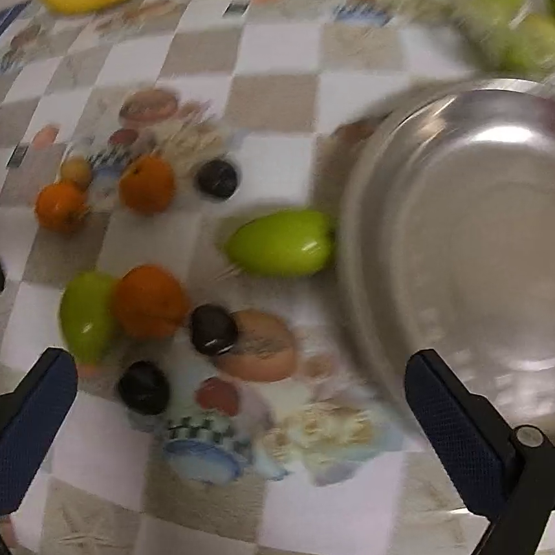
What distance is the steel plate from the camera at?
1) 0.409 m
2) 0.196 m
2

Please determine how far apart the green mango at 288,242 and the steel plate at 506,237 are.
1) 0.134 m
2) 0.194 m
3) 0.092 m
1

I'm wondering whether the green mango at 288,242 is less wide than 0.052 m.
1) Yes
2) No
1

